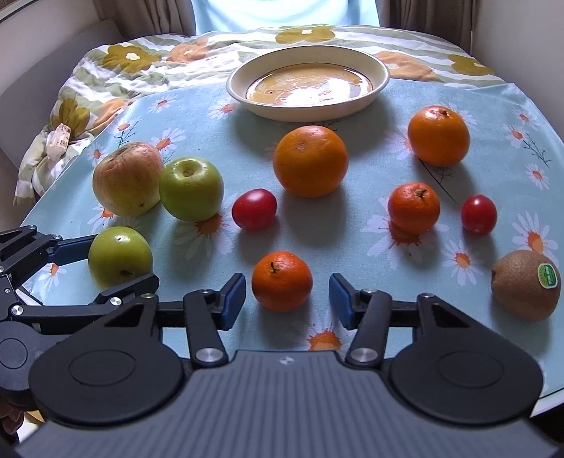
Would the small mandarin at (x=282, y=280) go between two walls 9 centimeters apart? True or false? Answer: True
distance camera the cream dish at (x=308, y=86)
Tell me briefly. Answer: Around 31.3 centimeters.
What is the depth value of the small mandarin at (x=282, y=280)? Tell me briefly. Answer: The small mandarin at (x=282, y=280) sits about 14.6 centimeters away.
